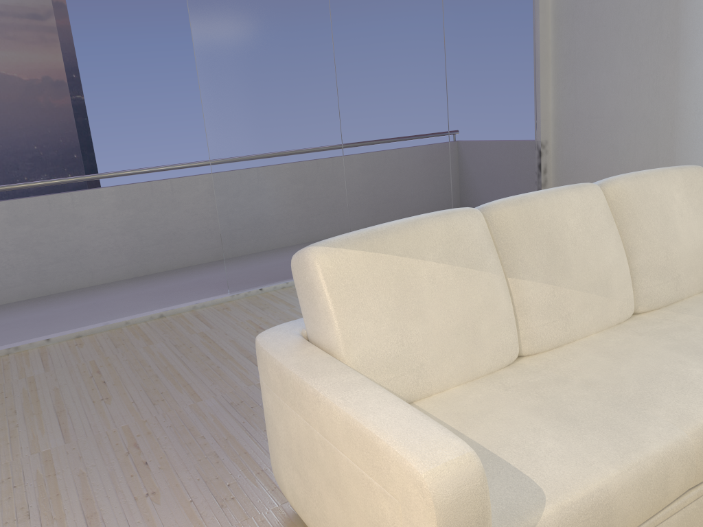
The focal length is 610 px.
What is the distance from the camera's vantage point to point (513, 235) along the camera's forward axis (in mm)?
1944

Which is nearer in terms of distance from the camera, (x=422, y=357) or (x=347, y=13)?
(x=422, y=357)

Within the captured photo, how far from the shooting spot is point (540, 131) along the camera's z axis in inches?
212

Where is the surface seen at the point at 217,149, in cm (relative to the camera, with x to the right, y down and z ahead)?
(-87, -74, 396)

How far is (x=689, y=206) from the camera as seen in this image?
236 centimetres

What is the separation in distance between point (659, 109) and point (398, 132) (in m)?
1.95

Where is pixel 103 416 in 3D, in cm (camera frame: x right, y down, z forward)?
(-107, 66, 262)

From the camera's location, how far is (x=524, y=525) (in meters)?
1.20

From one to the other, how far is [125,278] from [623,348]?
13.1ft

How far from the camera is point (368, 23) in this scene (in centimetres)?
437

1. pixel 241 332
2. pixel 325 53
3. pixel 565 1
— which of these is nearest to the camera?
pixel 241 332

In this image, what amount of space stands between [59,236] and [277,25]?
225 cm

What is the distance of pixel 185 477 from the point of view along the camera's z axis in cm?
211

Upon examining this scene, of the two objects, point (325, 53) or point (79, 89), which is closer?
point (325, 53)

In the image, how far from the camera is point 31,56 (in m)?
9.06

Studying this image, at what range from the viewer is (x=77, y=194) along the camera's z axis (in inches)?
180

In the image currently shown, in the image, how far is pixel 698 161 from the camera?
4376 mm

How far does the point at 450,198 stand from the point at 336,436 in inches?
153

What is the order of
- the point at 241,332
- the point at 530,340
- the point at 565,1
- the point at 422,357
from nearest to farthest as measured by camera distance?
1. the point at 422,357
2. the point at 530,340
3. the point at 241,332
4. the point at 565,1

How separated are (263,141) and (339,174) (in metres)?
0.64

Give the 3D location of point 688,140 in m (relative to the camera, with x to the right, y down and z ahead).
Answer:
(2.44, -0.89, 4.41)

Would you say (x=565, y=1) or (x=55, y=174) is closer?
(x=565, y=1)

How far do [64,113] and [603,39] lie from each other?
816cm
